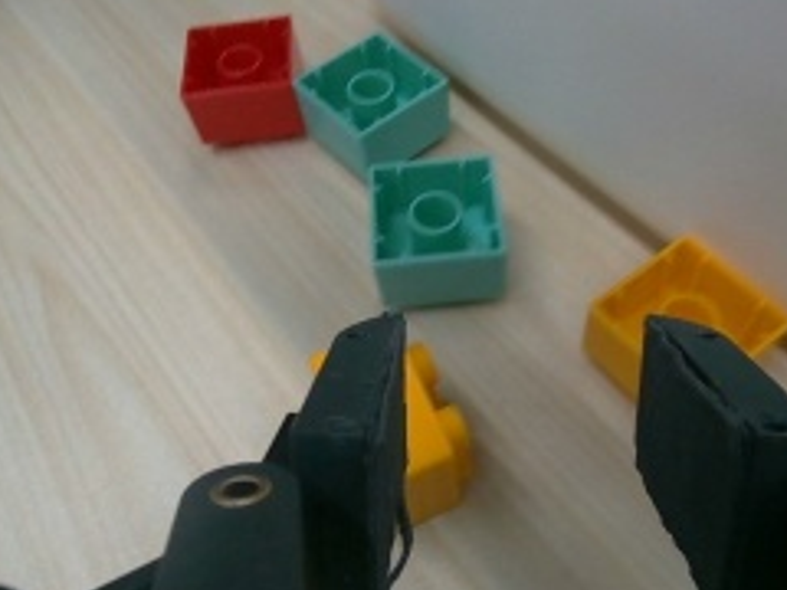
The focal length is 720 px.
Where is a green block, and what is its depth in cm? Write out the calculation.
Pixel: (372, 96)
Edge pixels: (316, 138), (437, 72)
Apparent span = √((437 - 316)² + (138 - 72)²) = 138 px
True span ≈ 3.9 cm
Distance from the camera = focal length · true span / apparent span = 720 · 3.9 / 138 = 20.3 cm
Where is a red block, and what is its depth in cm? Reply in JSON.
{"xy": [244, 57], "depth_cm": 21.1}
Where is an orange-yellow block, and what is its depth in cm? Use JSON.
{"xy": [686, 283], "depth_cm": 16.8}
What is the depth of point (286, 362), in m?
0.178
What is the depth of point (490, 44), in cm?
19.0
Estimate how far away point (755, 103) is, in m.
0.130
